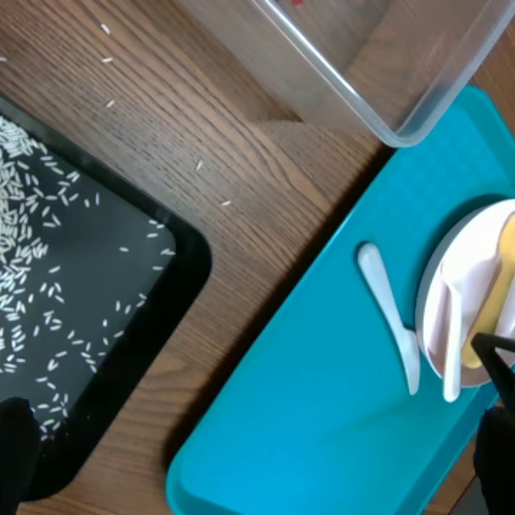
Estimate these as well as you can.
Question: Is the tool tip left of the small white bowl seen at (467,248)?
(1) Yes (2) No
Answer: 1

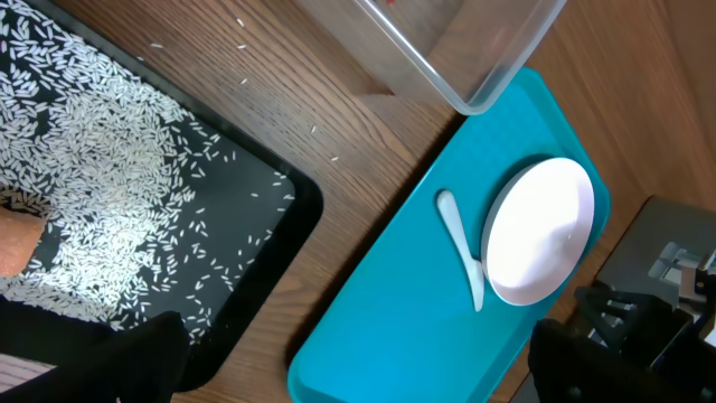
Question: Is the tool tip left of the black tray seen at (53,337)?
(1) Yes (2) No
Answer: 2

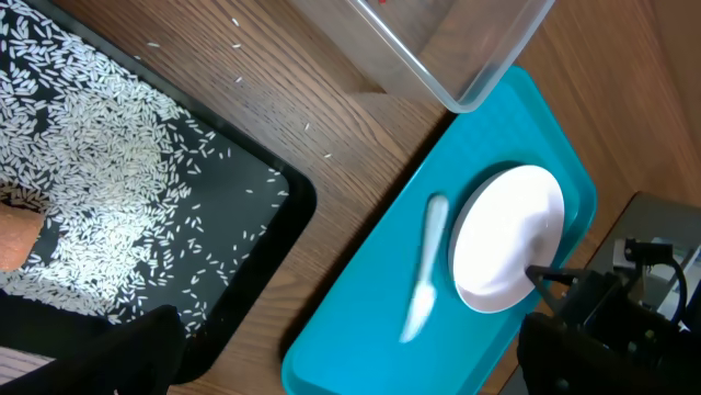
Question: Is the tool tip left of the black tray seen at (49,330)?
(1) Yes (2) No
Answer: 2

